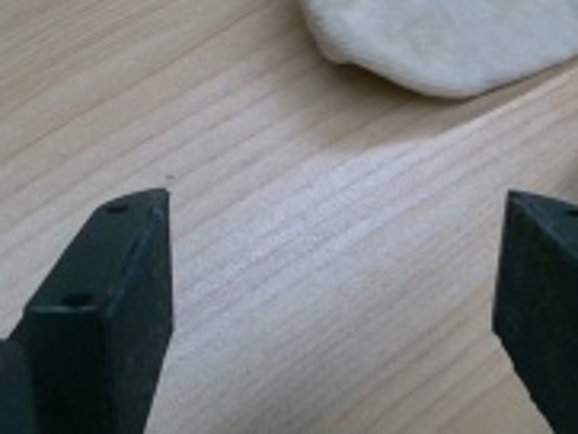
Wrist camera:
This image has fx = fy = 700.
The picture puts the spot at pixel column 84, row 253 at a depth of three inches.
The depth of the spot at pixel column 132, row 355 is three inches.
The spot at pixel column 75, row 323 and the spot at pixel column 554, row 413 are two inches apart.
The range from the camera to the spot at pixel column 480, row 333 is six inches.
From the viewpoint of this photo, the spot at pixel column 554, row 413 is three inches away.
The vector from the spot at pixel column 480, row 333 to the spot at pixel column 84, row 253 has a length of four inches.
